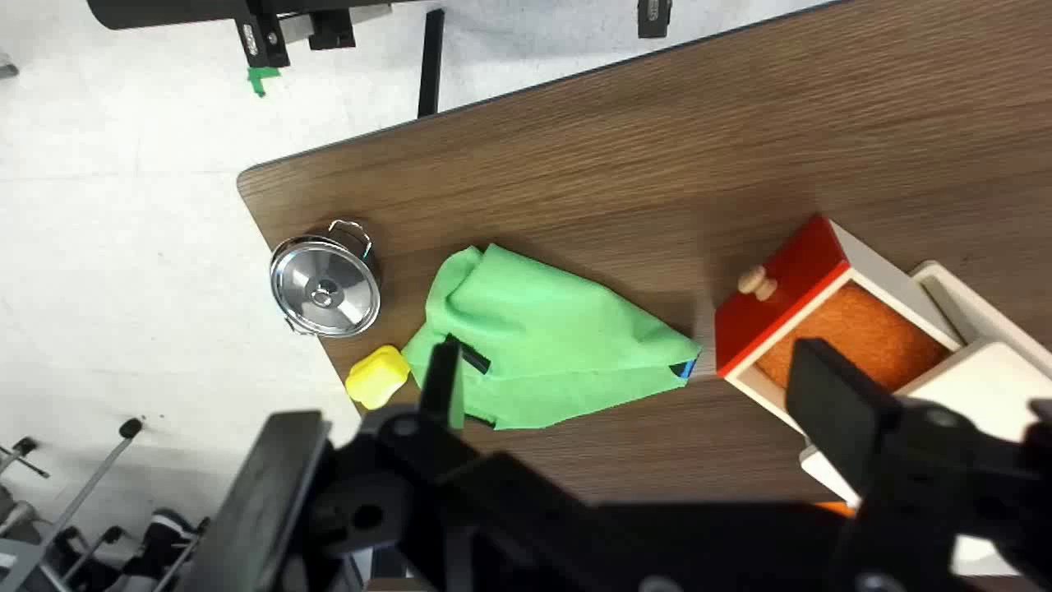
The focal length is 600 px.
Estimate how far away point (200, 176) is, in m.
1.331
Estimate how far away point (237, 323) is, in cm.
154.4
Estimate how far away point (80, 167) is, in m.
1.377
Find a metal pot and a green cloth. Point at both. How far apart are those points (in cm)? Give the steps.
Metal pot: at (323, 261), depth: about 51.5 cm
Green cloth: at (582, 352), depth: about 51.6 cm
Offset across the image: about 23.4 cm
Depth offset = 51.6 - 51.5 = 0.1 cm
Straight-line distance = sqrt(offset across the image^2 + depth offset^2) = sqrt(23.4^2 + 0.1^2) = 23.4 cm
